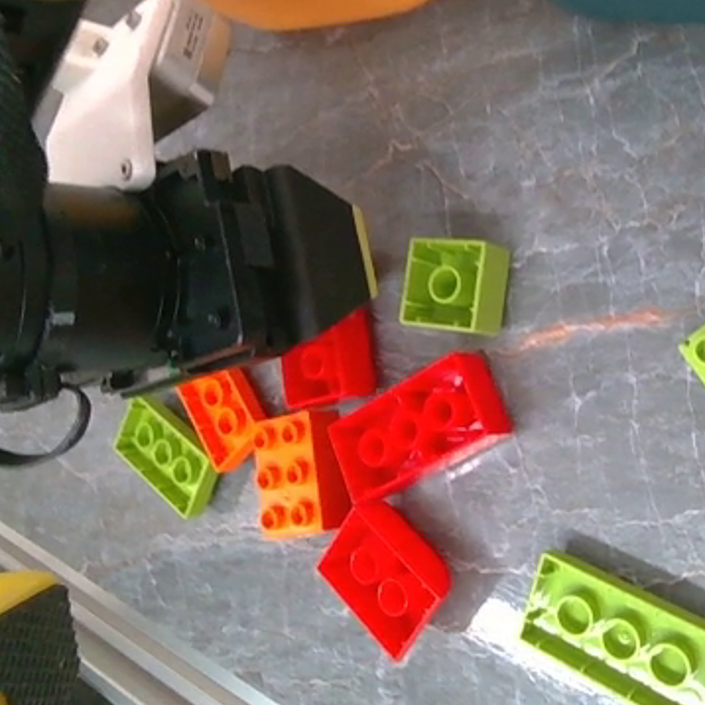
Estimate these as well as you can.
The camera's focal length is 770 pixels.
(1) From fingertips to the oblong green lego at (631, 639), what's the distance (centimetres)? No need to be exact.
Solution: 17
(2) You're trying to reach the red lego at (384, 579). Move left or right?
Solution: left
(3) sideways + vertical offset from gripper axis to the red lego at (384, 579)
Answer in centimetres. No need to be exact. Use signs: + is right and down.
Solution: (-2, 13)
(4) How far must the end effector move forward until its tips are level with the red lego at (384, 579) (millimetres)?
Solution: 138
